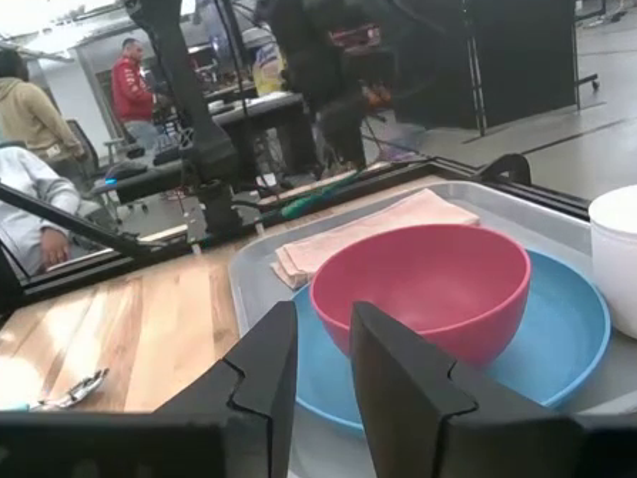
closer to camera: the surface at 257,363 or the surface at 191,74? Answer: surface at 257,363
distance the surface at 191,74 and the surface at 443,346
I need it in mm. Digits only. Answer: 561
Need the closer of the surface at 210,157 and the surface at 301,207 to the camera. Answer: surface at 210,157
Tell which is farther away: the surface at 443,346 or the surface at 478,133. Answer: surface at 478,133
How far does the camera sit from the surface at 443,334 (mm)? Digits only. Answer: 262
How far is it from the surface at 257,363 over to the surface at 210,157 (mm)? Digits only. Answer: 643
